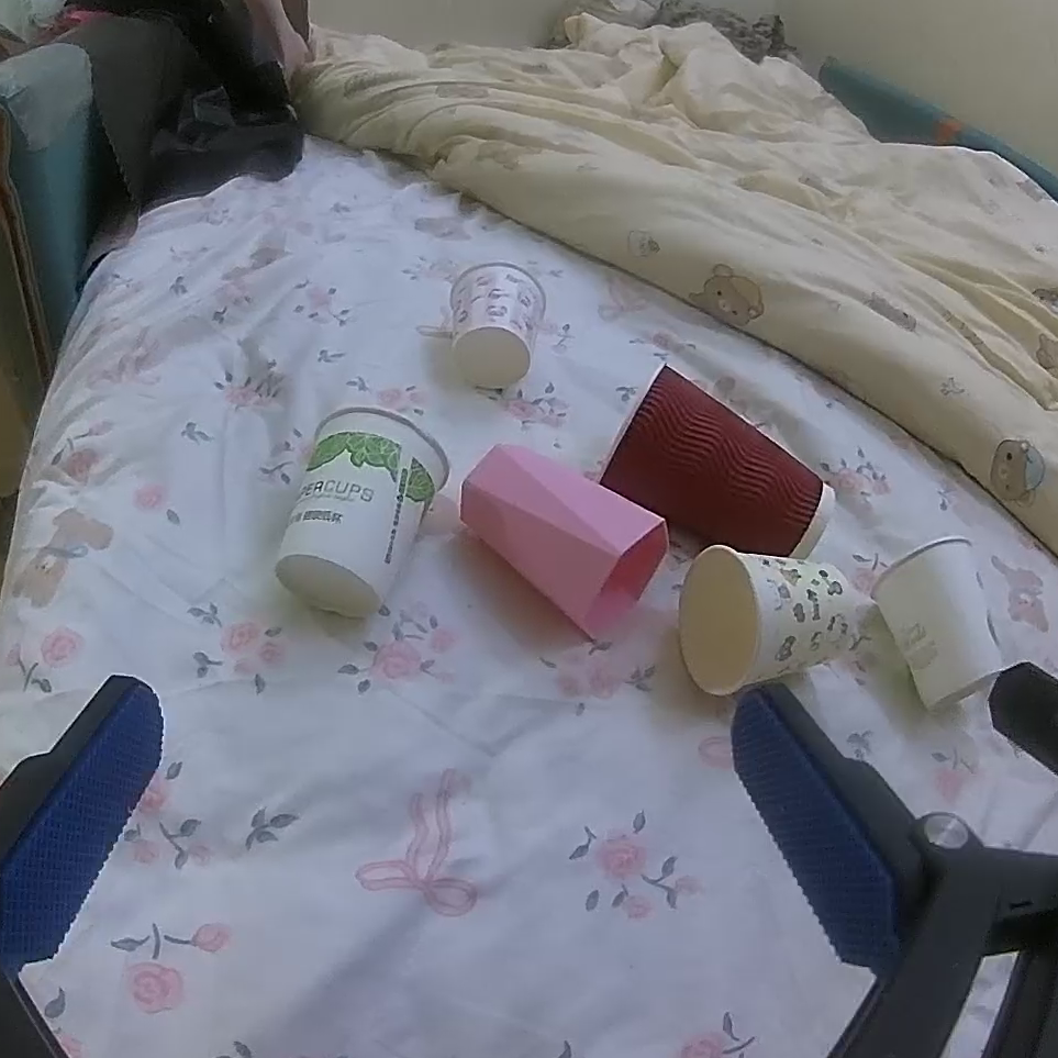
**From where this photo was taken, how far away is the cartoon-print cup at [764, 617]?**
26.5 centimeters.

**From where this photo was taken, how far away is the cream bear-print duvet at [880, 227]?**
66.9 centimeters.

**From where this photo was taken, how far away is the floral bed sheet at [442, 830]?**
24.8 centimeters.

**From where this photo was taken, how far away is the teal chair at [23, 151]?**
36.4 centimeters.

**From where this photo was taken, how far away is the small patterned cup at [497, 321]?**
43.0 centimeters.

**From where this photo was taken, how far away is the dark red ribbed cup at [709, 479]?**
34.9 centimeters.

